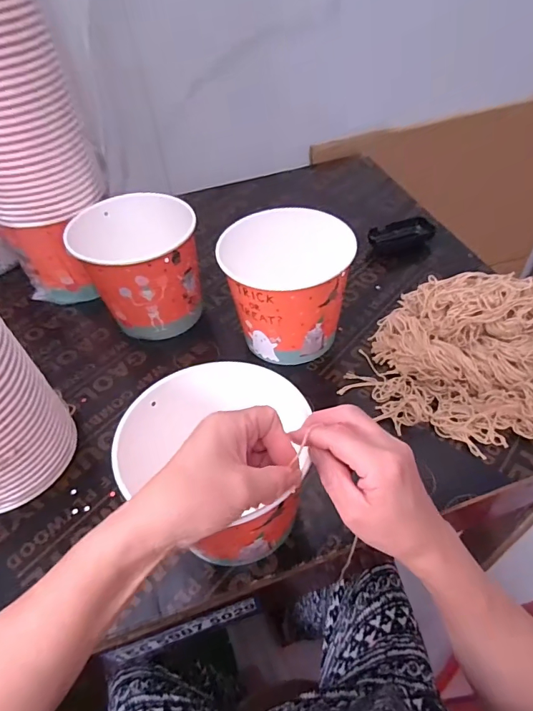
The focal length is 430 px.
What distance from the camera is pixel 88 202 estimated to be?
2.157 ft

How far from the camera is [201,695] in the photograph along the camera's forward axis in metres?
0.551

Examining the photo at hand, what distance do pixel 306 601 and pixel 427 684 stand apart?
11.09 inches

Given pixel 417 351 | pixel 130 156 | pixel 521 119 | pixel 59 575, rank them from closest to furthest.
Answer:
1. pixel 59 575
2. pixel 417 351
3. pixel 130 156
4. pixel 521 119

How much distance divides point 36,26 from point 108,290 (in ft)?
0.945

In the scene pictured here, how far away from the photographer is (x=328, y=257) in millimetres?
523

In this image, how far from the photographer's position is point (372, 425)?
0.306 metres

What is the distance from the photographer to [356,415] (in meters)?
0.314

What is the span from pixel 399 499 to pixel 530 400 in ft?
0.959

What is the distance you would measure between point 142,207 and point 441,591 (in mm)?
592

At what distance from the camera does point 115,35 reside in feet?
2.692

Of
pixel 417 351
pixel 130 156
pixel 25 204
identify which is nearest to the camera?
pixel 417 351

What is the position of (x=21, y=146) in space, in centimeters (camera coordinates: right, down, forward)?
(-30.1, -24.4, 60.9)

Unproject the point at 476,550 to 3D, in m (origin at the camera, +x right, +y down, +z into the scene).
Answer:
(0.456, 0.425, 0.834)

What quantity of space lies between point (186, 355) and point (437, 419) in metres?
0.350

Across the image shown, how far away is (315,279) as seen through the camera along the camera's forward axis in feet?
1.628

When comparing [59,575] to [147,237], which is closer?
[59,575]

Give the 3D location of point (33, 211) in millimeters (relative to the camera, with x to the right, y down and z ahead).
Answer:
(-308, -178, 634)

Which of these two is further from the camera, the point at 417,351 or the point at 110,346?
the point at 110,346

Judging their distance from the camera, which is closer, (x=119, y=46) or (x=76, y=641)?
(x=76, y=641)

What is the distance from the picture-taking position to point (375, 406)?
52.6cm

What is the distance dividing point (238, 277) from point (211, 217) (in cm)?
44.9

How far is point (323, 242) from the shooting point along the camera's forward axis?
543 mm
